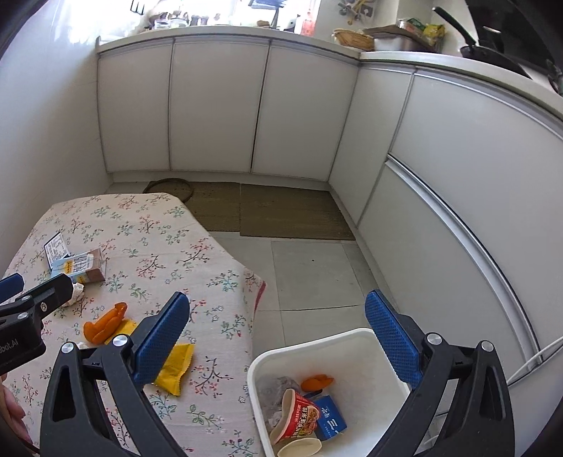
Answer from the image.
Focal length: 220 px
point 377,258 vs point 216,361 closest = point 216,361
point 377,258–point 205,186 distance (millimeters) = 841
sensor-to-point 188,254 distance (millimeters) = 370
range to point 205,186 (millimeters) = 1031
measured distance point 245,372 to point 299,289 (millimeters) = 449
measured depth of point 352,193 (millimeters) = 868
